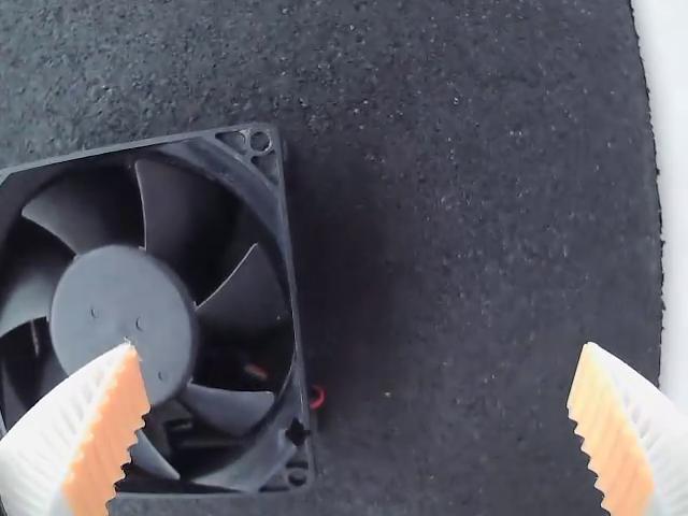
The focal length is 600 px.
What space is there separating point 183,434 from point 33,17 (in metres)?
0.144

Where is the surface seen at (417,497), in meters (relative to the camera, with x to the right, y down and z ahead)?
(0.021, 0.074, 0.180)

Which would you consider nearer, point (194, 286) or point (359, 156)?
point (194, 286)

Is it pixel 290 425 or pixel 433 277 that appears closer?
pixel 290 425

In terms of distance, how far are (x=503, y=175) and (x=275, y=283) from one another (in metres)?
0.075

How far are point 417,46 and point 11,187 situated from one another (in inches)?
4.81

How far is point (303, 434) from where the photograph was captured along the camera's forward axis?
142 millimetres

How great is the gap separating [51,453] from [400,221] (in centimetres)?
11.4

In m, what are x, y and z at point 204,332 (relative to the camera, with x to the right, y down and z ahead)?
(-0.036, 0.015, 0.142)

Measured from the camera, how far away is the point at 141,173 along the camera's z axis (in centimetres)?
13.4

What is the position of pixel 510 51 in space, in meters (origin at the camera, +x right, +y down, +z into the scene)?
(0.048, -0.067, 0.164)

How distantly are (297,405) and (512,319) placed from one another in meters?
0.072

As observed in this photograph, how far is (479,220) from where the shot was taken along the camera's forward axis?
16.9 centimetres

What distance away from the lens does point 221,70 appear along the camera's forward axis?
0.160m

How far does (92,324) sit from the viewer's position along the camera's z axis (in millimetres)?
138

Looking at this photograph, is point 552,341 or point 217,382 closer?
point 217,382

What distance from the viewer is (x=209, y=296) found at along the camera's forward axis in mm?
142

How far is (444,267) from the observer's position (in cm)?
17.1

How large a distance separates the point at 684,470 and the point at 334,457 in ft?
0.375

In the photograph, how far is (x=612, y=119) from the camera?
16.7cm

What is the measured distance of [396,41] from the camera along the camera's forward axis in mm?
162
